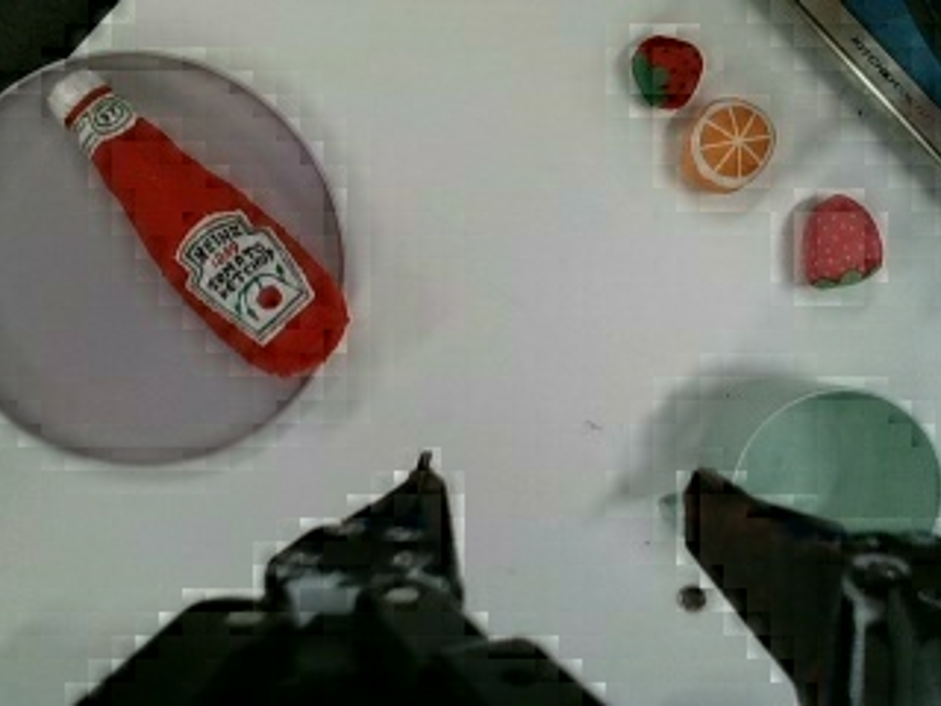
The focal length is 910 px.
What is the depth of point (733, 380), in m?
0.558
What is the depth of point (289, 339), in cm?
49.1
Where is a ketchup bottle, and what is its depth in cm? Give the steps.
Location: (245, 275)
Edge pixels: (155, 257), (228, 184)
Apparent size = √((228 - 155)² + (257 - 184)²) = 103 px
Actual size ≈ 5.6 cm
Distance = focal length × actual size / apparent size = 910 × 5.6 / 103 = 49.5 cm
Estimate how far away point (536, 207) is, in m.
0.556
